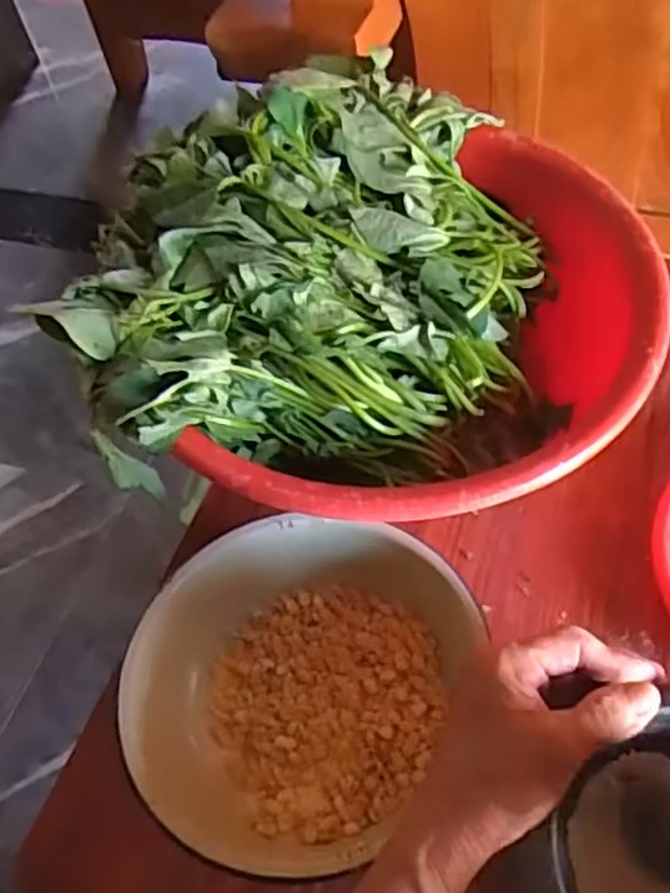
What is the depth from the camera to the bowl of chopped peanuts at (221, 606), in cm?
43.7
